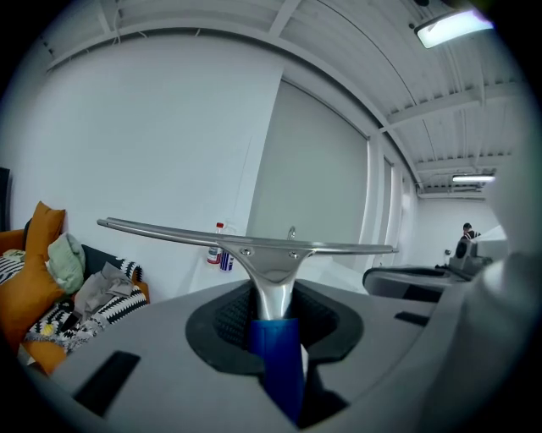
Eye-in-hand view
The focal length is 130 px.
**Is the point at (309,154) farther from the camera than the point at (190,192), or is it the other way around?**
The point at (309,154)

**Does the camera see the point at (386,169) at a greater distance than the point at (357,211)? (Y/N)**
Y

**Does the camera see the point at (328,154) from a shorter distance than the point at (367,285)? (Y/N)**
N

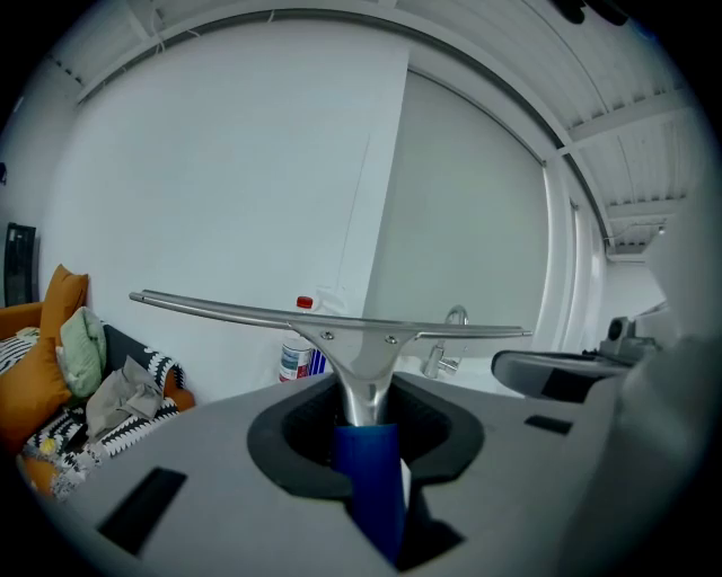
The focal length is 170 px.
**Is the point at (208,215) farther from the camera than the point at (302,331), or is it the other way around?**
The point at (208,215)

**Does the camera see the point at (407,271) at a greater distance than the point at (353,260)? (Y/N)**
Y

**Does the camera see the point at (445,175) from a shorter distance than the point at (254,337)? (Y/N)**
N

